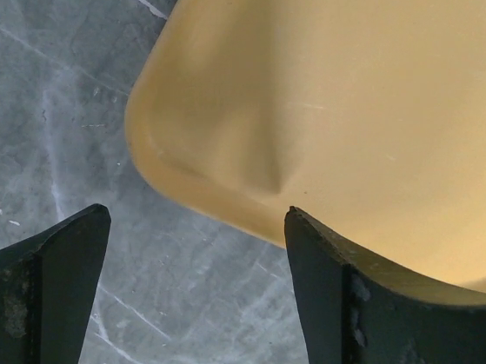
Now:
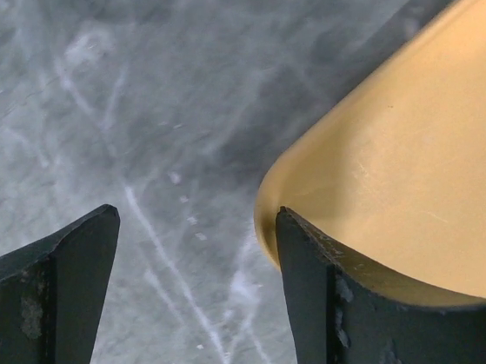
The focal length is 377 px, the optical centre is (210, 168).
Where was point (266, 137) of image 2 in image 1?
[24, 114]
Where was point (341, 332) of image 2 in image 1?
on the gripper
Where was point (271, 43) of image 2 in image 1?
out of view
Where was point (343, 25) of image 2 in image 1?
out of view
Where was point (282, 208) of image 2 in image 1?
on the gripper
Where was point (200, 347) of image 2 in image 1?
hidden
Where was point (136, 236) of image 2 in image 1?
out of view
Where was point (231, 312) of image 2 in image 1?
hidden
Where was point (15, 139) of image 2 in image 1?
out of view
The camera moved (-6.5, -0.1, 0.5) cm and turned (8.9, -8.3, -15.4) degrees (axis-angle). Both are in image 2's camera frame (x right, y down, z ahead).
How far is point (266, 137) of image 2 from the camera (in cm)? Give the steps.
In image 1: (24, 114)
Lens distortion: small
Corrected for the turn = (24, 114) rotated by (-8.9, 8.3, 15.4) degrees = (102, 137)
Parallax in x = 102 − 266 = -164 px
Pixels from centre = 102 − 210 = -108 px
Depth = (focal length × move right − pixels from centre × move ahead) ÷ parallax = (377 × (-6.5) − (-108) × 0.5) ÷ (-164) = (-2450.5 − (-54)) ÷ (-164) = -2396.5 ÷ (-164) = 14.6 cm
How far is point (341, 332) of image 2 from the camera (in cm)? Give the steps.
In image 1: it moves with the camera, so can't triangulate
Estimated depth ≈ 7.5 cm
